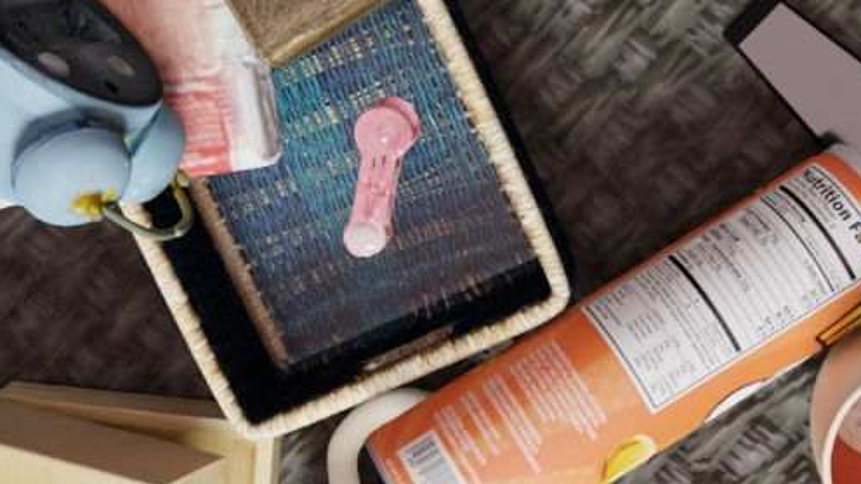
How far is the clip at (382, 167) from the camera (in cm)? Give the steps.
Endpoints: (396, 97), (353, 255)
Real size: about 5.9 cm
Apparent size = sqrt((396 - 353)^2 + (255 - 97)^2) = 164 px
Focal length: about 1590 px
Depth = focal length * real size / apparent size = 1590 * 5.9 / 164 = 57.2 cm
